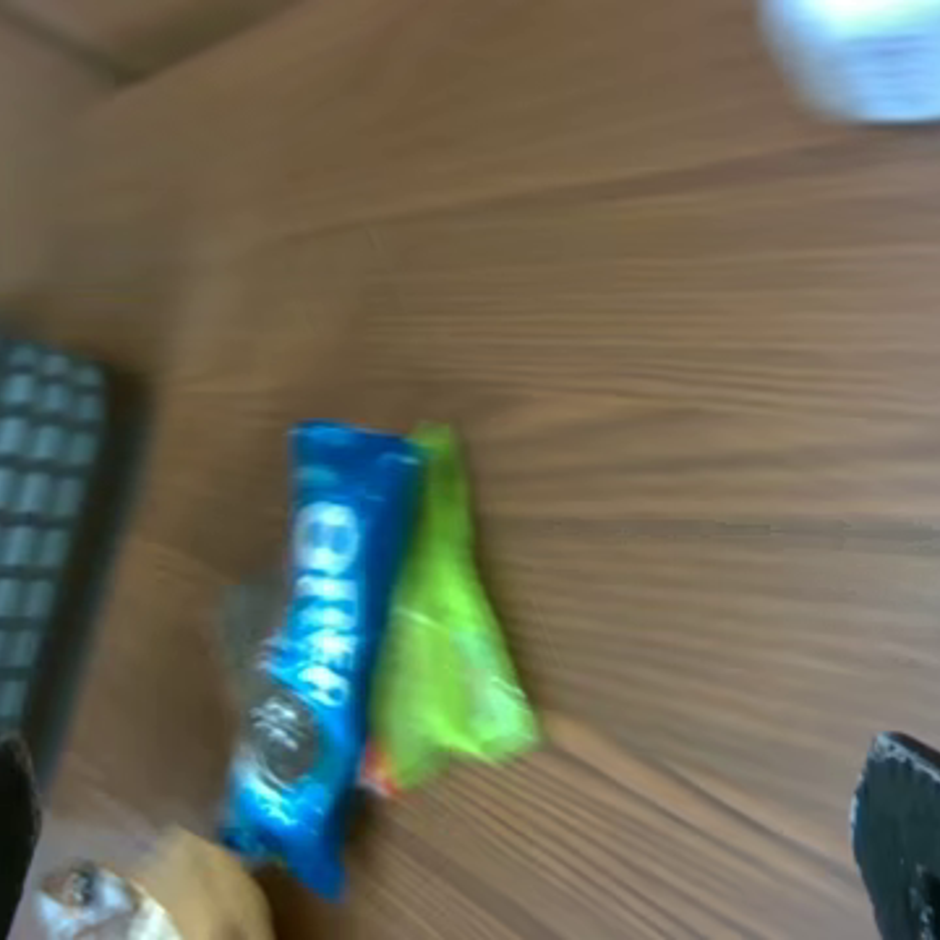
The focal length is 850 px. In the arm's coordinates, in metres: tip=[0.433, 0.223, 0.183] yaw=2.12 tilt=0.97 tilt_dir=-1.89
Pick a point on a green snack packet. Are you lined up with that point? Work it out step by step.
Green snack packet: at (453, 708)
Spot straight below the gripper: (931, 727)
Gap right in the image ≈ -0.165 m
Gap up in the image ≈ 0.002 m
Image right, in the arm's axes = (cos(yaw), sin(yaw)) = (cos(2.12), sin(2.12)) = (-0.522, 0.853)
Image up, in the arm's axes = (-sin(yaw), cos(yaw)) = (-0.853, -0.522)
Move = gap right × image right + gap up × image up = -0.165 × (-0.522, 0.853) + 0.002 × (-0.853, -0.522) = (0.084, -0.142) m
New position = tip + move = (0.433, 0.223) + (0.084, -0.142) = (0.517, 0.081) m
Length of the move = √(0.084² + (-0.142)²) = 0.165 m
Lined up (within 0.02 m)? 0.165 ≥ 0.02, so no
